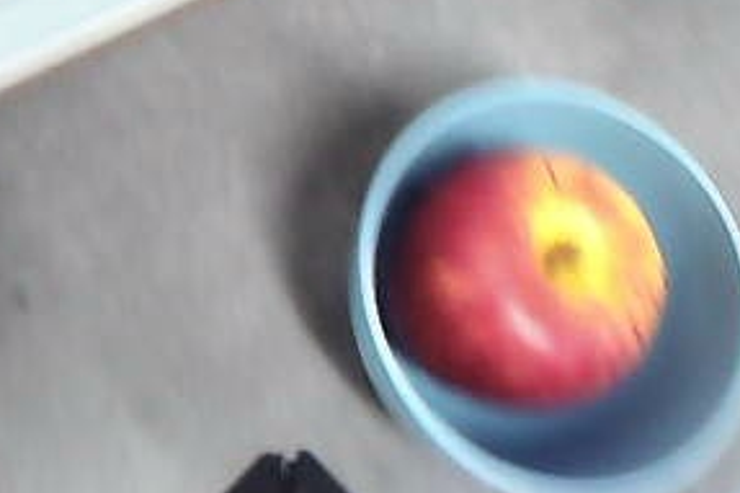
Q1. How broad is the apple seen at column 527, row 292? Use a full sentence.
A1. A gripper closing on the apple seen at column 527, row 292 needs an opening of about 7.7 centimeters.

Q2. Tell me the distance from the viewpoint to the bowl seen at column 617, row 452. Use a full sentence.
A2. In this image, the depth of the bowl seen at column 617, row 452 is roughly 32.9 centimeters.

